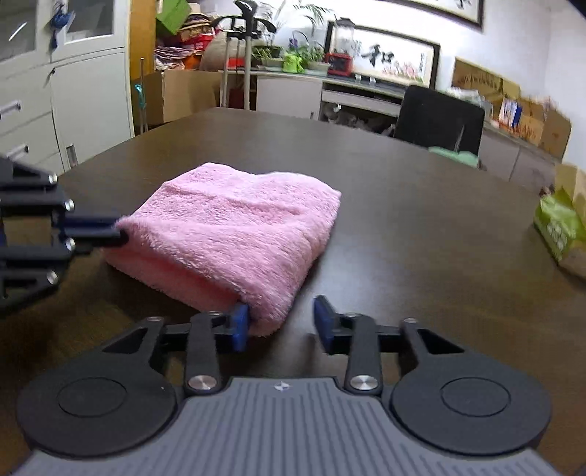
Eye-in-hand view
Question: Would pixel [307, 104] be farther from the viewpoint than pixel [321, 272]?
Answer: Yes.

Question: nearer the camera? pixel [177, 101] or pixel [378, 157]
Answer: pixel [378, 157]

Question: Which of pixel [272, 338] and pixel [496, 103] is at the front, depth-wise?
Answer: pixel [272, 338]

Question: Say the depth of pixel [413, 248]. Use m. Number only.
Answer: 0.248

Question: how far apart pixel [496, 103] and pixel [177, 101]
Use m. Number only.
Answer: 2.219

